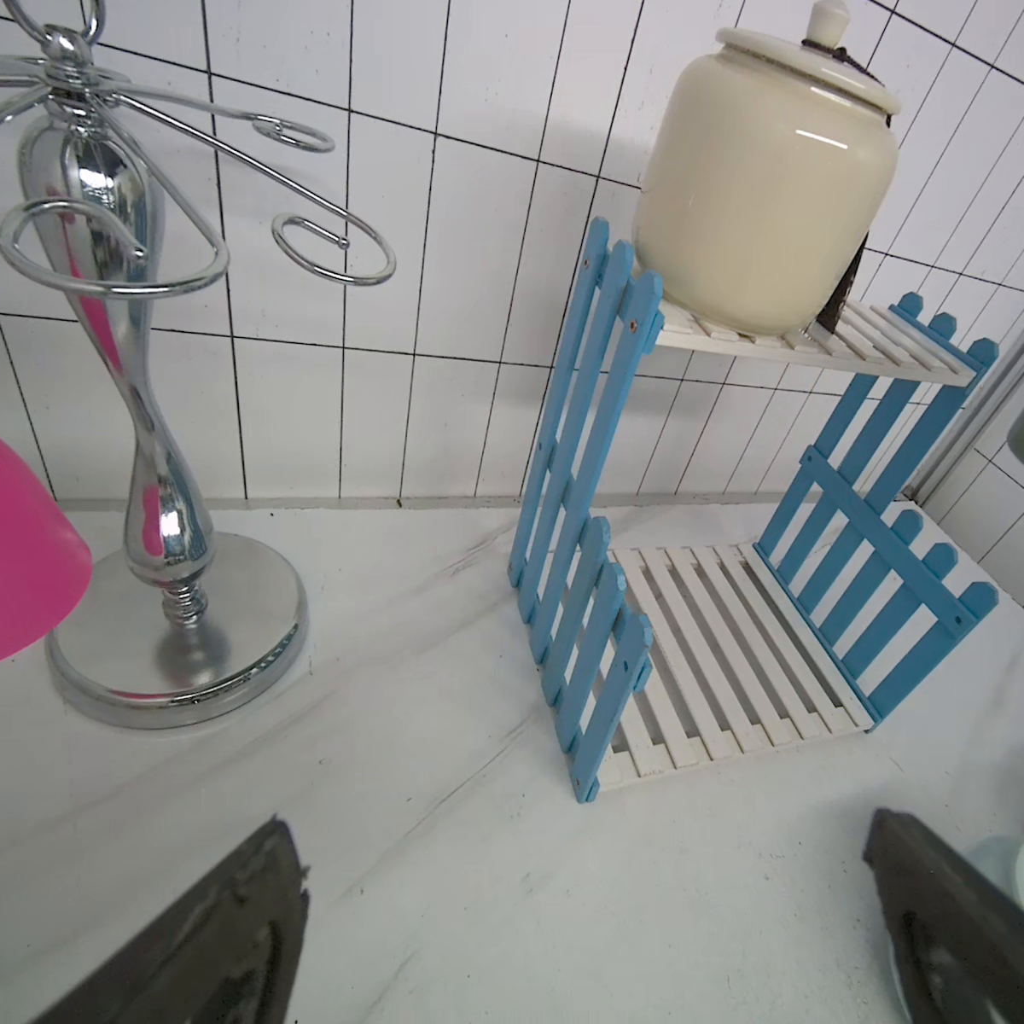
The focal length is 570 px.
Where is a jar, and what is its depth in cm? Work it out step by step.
Location: (776, 151)
Edge pixels: (661, 122), (882, 196)
Size in the image = √((882 − 661)² + (196 − 122)²) = 233 px
True size ≈ 11.5 cm
Distance from the camera = focal length × true size / size in the image = 570 × 11.5 / 233 = 28.1 cm
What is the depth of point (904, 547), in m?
0.47
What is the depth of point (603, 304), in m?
0.33
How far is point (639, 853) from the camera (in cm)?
37.8
